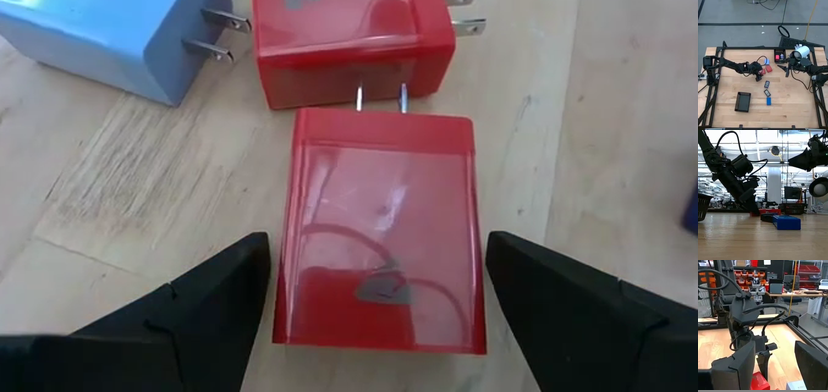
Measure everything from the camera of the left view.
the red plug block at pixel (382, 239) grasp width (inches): 1.7
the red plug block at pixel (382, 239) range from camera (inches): 3.5
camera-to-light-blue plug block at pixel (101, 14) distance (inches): 4.0
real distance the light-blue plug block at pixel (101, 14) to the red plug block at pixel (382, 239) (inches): 3.6
